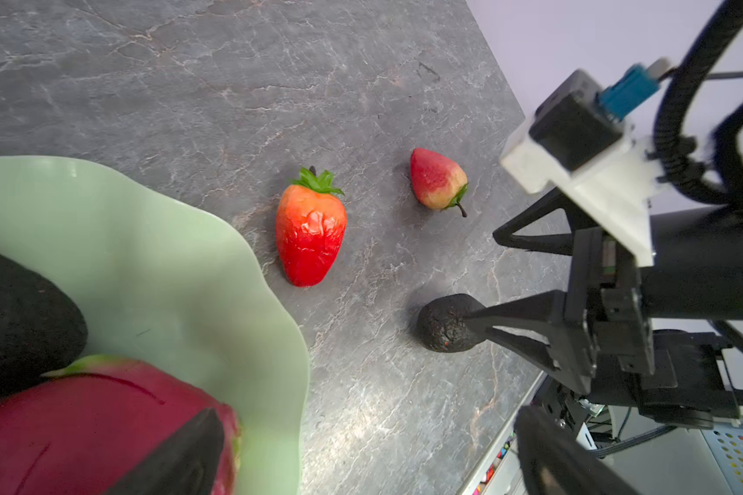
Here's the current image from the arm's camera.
Required end-effector translation to the paler strawberry? -> It's 8.4 cm to the right, 1.7 cm up and 25.2 cm forward.
If I wanted my jaws lined up with the dragon fruit, how far would I slide sideways? -> It comes to 10.5 cm to the left.
how much further does the gripper need to advance to be level with the dragon fruit -> About 1.1 cm.
